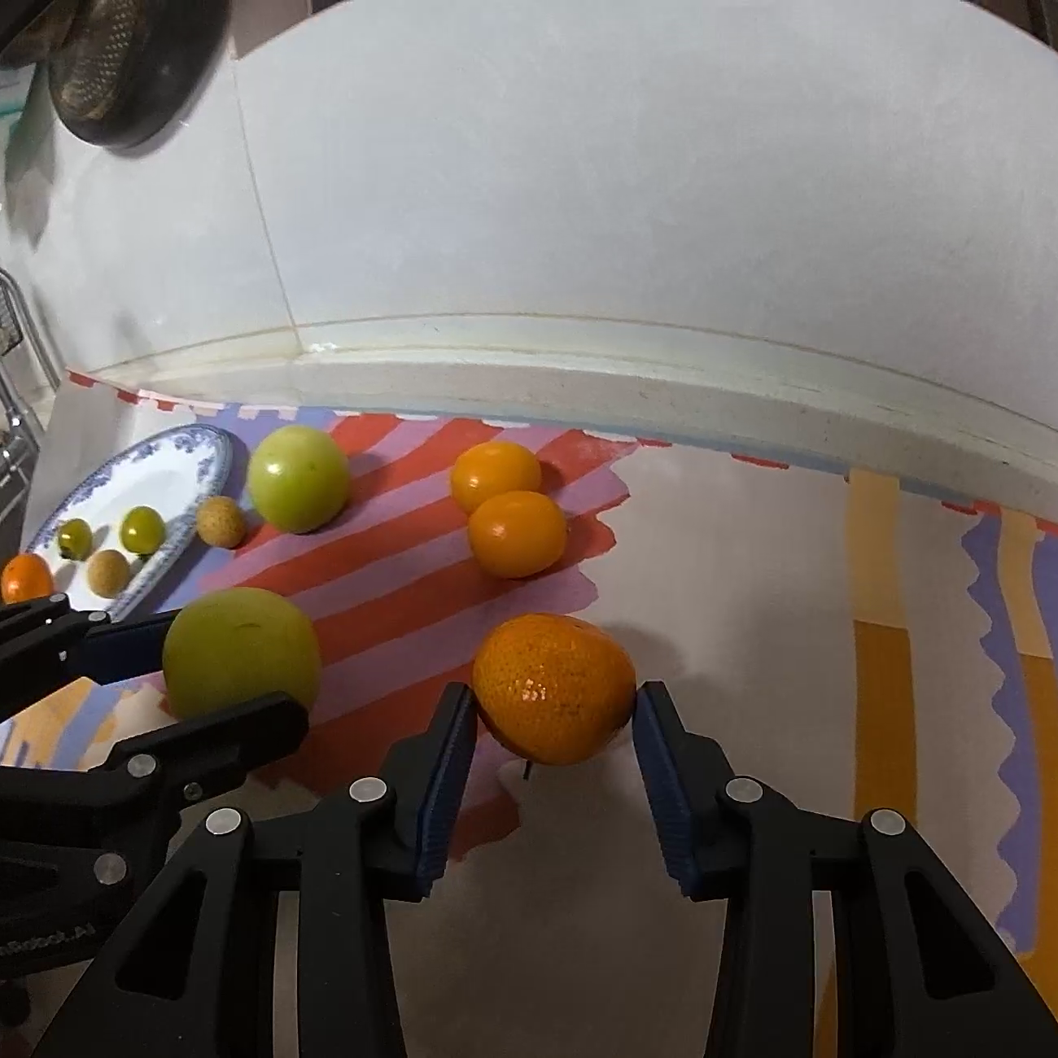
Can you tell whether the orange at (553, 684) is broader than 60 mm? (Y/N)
N
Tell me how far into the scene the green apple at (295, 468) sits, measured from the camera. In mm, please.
192 mm
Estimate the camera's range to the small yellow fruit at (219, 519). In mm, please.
199 mm
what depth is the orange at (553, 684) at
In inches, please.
4.4 in
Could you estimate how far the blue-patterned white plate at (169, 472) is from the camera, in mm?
265 mm
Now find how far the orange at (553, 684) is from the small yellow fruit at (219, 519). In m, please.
0.188 m
